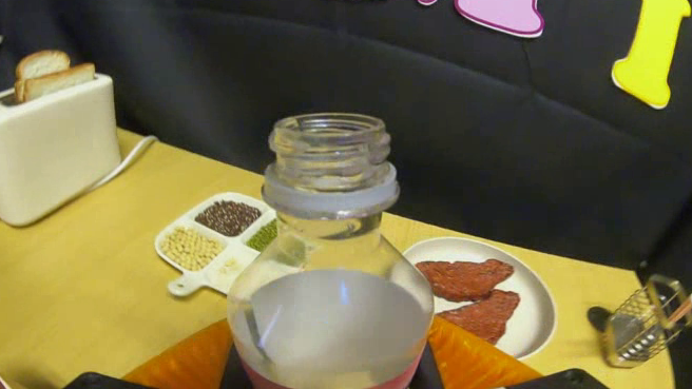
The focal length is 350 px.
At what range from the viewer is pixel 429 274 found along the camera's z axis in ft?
1.190

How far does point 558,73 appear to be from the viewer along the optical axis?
1.377 feet

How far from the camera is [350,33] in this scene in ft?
1.486

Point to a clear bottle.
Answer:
[329,288]

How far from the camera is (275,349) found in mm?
84

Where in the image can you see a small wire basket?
(642, 325)

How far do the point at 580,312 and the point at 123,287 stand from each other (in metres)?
0.531

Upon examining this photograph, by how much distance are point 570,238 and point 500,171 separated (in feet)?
0.767

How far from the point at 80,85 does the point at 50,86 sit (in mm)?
48

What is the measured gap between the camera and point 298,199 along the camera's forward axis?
8.2 centimetres

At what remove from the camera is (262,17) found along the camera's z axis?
0.460 metres

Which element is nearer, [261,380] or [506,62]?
[261,380]

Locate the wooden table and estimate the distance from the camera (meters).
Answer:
(54,288), 0.246 meters

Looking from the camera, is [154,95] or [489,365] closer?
[489,365]

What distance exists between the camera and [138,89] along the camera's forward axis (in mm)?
557

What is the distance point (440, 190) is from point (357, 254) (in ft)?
1.615

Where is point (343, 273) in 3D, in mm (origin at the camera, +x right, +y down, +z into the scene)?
(-1, 24, 89)

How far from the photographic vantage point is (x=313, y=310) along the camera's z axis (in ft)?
0.279

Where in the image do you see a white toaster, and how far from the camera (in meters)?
[41, 146], 0.281 meters

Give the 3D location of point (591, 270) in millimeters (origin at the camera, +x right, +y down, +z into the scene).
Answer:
(381, 142, 427)

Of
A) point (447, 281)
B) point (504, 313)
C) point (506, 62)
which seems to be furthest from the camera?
point (506, 62)
